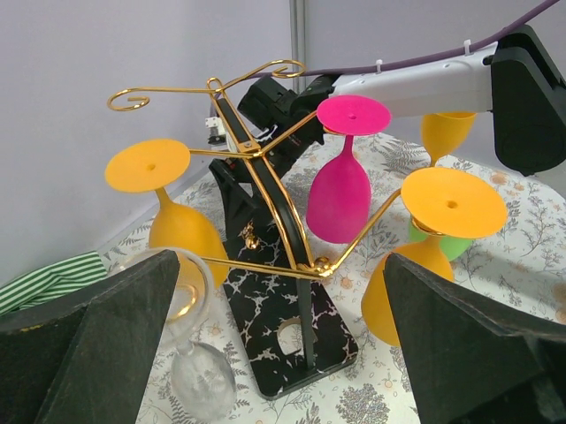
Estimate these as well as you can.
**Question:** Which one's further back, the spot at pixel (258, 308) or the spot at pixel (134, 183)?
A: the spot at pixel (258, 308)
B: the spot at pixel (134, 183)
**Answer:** A

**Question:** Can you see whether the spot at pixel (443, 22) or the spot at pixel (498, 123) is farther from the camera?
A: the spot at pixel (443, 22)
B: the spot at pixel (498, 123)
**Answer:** A

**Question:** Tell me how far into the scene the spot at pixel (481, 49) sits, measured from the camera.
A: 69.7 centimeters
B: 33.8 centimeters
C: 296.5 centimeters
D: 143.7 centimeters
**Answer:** B

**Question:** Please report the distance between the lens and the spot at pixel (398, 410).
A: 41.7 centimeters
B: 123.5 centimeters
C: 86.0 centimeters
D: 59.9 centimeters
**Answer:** A

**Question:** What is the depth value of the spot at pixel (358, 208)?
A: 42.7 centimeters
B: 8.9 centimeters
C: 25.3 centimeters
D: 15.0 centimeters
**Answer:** A

